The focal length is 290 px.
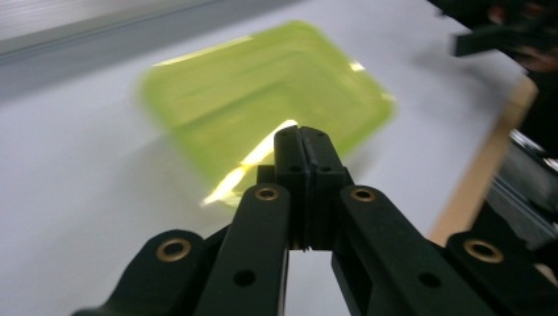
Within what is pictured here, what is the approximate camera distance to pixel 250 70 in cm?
25.9

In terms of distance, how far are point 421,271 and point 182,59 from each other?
0.243 meters

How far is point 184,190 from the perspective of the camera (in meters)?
0.186

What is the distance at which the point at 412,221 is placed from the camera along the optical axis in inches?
8.71

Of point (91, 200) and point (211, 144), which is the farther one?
point (211, 144)

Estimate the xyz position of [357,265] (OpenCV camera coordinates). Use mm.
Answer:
(20, 27, 71)

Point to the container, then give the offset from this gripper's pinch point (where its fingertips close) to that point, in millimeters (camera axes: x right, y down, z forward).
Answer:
[263, 99], offset (-18, -46, 137)

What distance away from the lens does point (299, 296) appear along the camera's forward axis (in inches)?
6.68

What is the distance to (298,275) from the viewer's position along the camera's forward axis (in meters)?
0.176

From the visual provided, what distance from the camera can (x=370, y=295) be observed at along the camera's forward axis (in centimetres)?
6.4

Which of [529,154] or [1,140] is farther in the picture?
[529,154]

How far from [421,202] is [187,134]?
0.634 feet

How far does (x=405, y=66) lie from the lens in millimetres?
336

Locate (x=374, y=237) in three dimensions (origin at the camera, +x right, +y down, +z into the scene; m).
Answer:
(0.020, 0.017, 0.060)

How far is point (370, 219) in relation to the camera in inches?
2.61

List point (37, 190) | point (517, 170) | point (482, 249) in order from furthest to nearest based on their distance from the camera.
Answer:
point (517, 170) → point (37, 190) → point (482, 249)

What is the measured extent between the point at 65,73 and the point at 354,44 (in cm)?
28.2

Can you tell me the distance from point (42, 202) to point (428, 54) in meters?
0.417
